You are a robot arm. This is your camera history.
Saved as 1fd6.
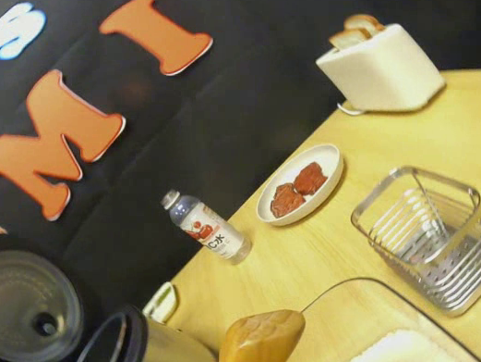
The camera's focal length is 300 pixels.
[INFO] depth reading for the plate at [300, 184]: 23.1 in
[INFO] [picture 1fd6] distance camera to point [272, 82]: 29.7 in
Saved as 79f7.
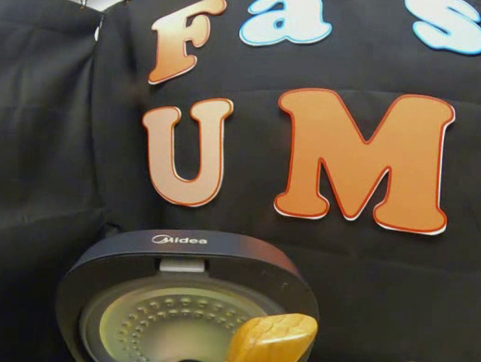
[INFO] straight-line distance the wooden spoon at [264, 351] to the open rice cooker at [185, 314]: 5.8 in
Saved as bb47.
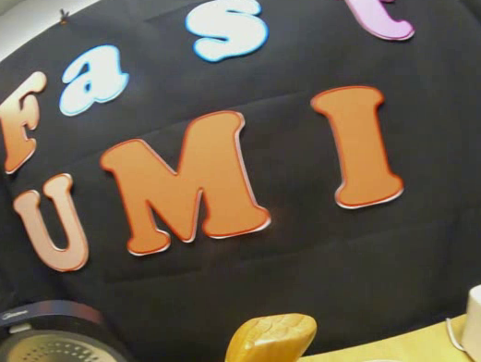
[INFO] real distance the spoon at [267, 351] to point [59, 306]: 11.5 in
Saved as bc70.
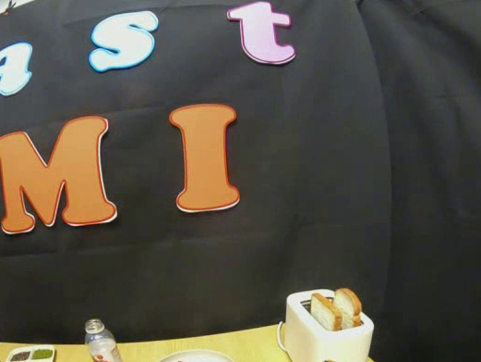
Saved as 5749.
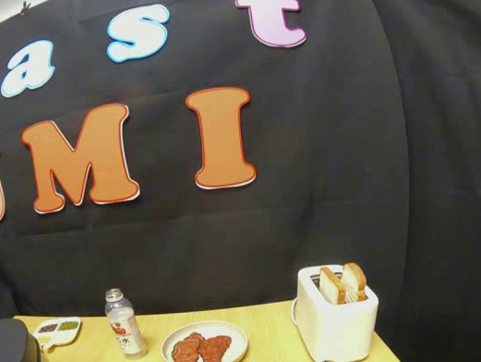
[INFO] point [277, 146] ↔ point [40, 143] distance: 28.0 in
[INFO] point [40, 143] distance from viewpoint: 29.5 in
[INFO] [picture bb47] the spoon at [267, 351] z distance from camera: 3.4 in
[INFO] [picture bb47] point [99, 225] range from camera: 28.6 in
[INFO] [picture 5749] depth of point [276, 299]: 32.8 in
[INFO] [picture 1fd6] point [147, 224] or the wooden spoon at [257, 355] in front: the wooden spoon at [257, 355]
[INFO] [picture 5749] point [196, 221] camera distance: 31.6 in
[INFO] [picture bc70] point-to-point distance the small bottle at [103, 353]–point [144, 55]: 32.4 in
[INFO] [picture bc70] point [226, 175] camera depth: 30.1 in
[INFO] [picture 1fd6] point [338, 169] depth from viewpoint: 19.8 in
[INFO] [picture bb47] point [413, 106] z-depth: 23.9 in
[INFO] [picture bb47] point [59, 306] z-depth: 10.2 in
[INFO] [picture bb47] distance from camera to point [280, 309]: 25.9 in
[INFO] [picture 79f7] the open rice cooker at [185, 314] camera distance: 8.3 in
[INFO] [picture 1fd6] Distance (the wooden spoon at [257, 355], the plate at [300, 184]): 20.4 in
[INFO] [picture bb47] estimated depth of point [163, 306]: 27.8 in
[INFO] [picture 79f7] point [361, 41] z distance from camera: 22.4 in
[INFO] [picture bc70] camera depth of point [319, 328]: 16.9 in
